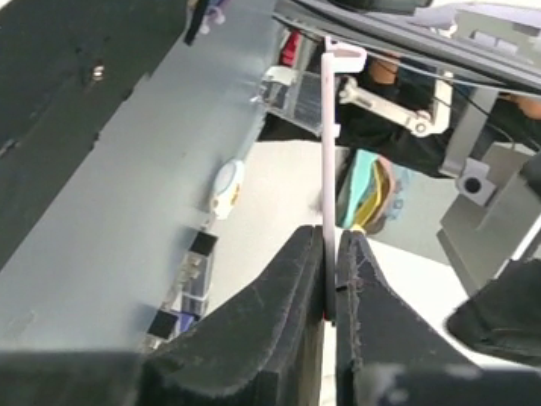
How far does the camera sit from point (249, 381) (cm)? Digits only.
6.5
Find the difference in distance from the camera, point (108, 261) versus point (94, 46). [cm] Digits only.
16.4
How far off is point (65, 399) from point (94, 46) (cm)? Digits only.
34.2
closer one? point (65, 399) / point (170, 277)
point (65, 399)
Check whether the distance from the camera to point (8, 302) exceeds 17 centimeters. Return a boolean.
True
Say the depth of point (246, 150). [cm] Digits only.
100.0
